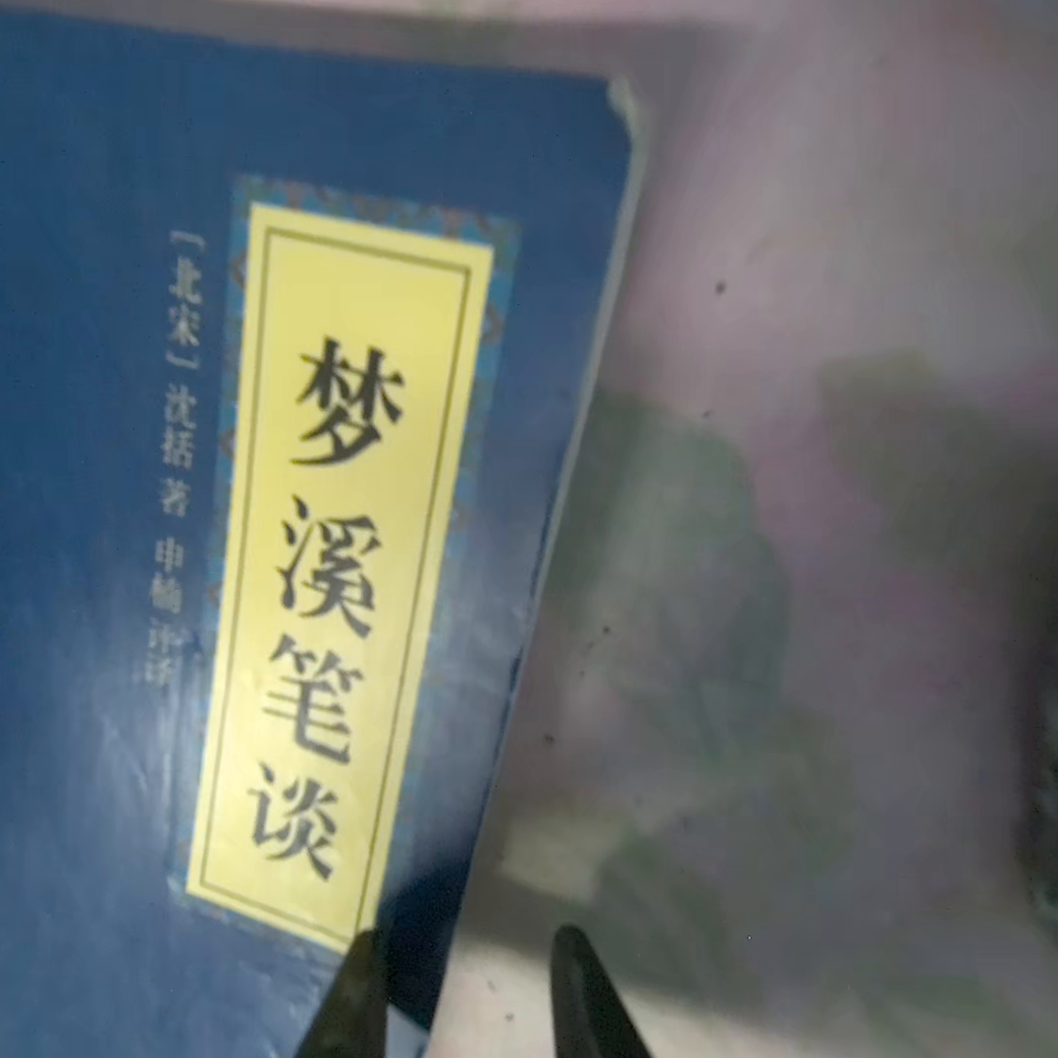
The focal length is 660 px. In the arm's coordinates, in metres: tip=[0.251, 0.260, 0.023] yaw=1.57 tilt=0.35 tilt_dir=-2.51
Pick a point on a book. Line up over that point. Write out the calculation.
Book: at (166, 309)
Going straight down, the gripper lands at: (449, 937)
Gap right in the picture ≈ -0.039 m
Gap up in the picture ≈ 0.082 m
Picture right, in the arm's axes = (cos(yaw), sin(yaw)) = (cos(1.57), sin(1.57)) = (0.001, 1.000)
Picture up, in the arm's axes = (-sin(yaw), cos(yaw)) = (-1.000, 0.001)
Move = gap right × picture right + gap up × picture up = -0.039 × (0.001, 1.000) + 0.082 × (-1.000, 0.001) = (-0.082, -0.039) m
New position = tip + move = (0.251, 0.260) + (-0.082, -0.039) = (0.169, 0.221) m
Length of the move = √((-0.082)² + (-0.039)²) = 0.091 m
Lined up to begin with (within 0.02 m)? 0.091 ≥ 0.02, so no
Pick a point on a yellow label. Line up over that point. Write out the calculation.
Yellow label: at (362, 318)
Going straight down, the gripper lands at: (449, 937)
Gap right in the picture ≈ -0.011 m
Gap up in the picture ≈ 0.080 m
Picture right, in the arm's axes = (cos(yaw), sin(yaw)) = (cos(1.57), sin(1.57)) = (0.001, 1.000)
Picture up, in the arm's axes = (-sin(yaw), cos(yaw)) = (-1.000, 0.001)
Move = gap right × picture right + gap up × picture up = -0.011 × (0.001, 1.000) + 0.080 × (-1.000, 0.001) = (-0.080, -0.011) m
New position = tip + move = (0.251, 0.260) + (-0.080, -0.011) = (0.171, 0.249) m
Length of the move = √((-0.080)² + (-0.011)²) = 0.081 m
Lined up to begin with (within 0.02 m)? 0.081 ≥ 0.02, so no
